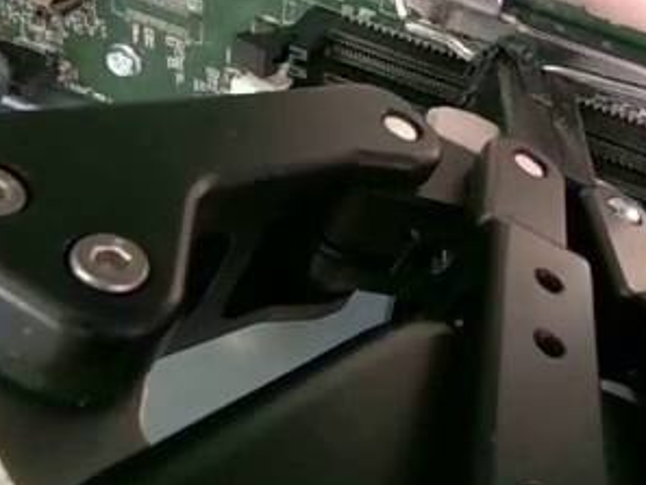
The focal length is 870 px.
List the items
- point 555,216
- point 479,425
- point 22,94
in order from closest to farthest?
point 479,425, point 555,216, point 22,94

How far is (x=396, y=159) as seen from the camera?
0.354 feet

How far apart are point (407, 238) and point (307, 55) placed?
0.192 feet

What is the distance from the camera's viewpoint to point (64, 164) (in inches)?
3.33

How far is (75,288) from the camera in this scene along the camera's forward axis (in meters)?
0.07

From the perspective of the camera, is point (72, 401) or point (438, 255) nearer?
point (72, 401)

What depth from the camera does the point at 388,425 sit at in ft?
0.26

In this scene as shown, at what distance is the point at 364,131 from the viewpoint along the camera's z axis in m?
0.11

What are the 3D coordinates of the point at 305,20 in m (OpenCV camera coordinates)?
(-0.003, -0.042, 0.163)

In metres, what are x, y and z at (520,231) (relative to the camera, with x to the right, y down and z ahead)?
(0.023, -0.001, 0.099)

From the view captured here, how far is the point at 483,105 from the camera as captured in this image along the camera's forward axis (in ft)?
0.48

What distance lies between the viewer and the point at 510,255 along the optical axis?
0.09 meters

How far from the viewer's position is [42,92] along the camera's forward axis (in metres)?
0.21

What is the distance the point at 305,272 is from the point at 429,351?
0.095 ft

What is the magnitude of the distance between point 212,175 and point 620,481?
0.167ft

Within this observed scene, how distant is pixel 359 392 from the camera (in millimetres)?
81

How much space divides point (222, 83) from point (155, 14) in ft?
0.07

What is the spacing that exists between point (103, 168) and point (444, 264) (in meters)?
0.05

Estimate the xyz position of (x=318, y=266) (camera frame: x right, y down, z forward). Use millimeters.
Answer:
(0, 3, 112)

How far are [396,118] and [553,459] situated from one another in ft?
0.19

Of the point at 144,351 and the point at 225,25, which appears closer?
the point at 144,351

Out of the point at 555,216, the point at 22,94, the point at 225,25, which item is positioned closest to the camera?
the point at 555,216

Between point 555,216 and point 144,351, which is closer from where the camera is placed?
point 144,351
